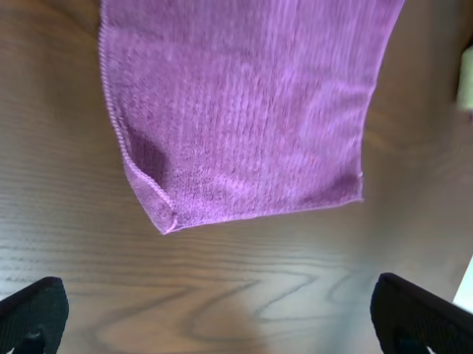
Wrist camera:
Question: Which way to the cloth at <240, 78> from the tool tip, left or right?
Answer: Right

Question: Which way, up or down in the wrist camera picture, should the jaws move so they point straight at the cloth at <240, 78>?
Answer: Up

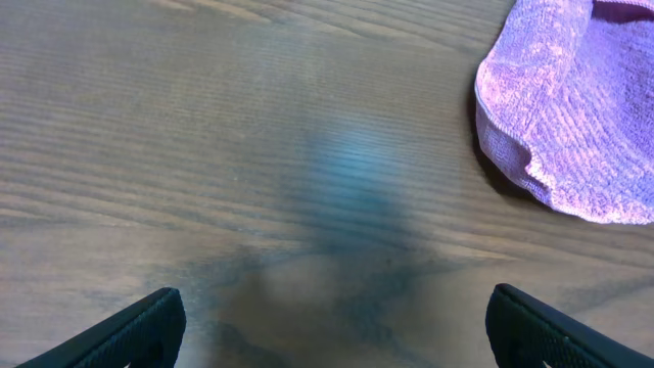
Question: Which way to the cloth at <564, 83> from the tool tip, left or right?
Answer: Right

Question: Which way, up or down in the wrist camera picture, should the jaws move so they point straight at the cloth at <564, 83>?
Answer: Up

